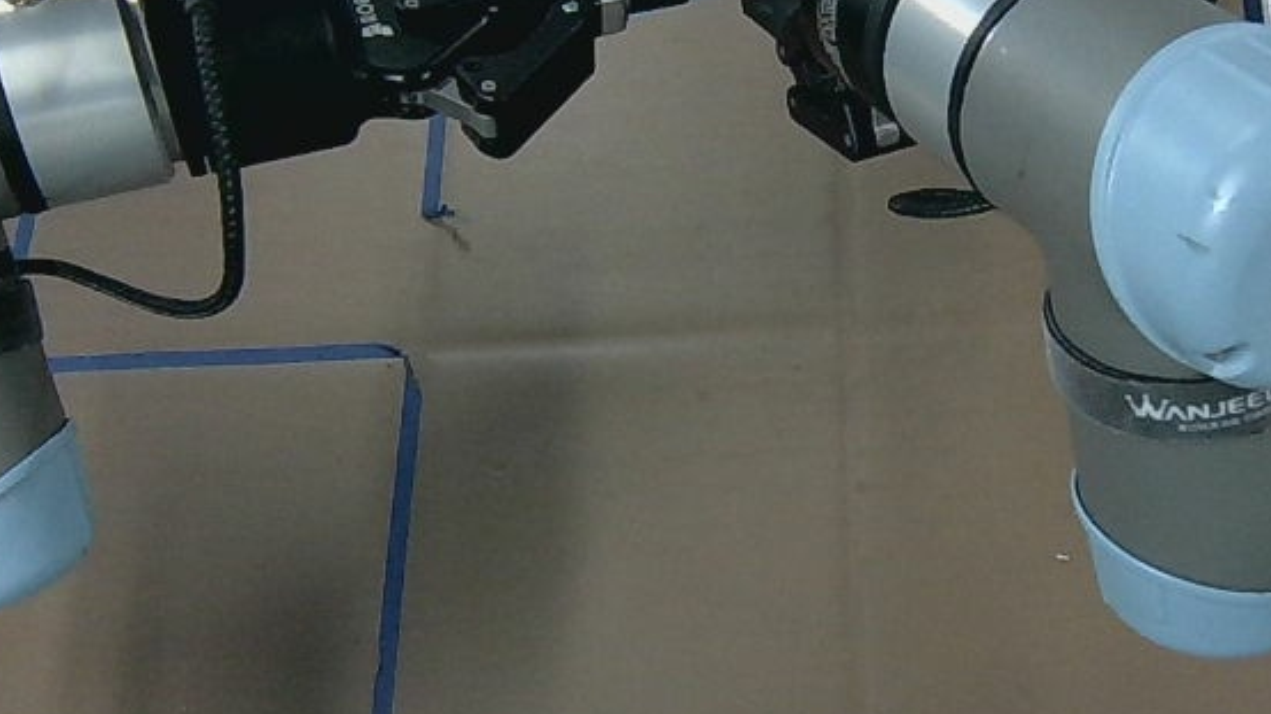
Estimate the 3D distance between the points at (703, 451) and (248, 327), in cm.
27.3
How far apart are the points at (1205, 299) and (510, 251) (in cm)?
62.1
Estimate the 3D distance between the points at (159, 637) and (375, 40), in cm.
43.9
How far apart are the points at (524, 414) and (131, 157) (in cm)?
38.3
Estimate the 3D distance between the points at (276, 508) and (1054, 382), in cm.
42.6
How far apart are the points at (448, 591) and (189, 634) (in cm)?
13.5
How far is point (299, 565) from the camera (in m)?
0.849
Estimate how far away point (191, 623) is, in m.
0.835
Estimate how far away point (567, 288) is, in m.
0.904
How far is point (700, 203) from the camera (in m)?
0.924
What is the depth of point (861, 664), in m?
0.806
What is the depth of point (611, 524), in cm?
84.5
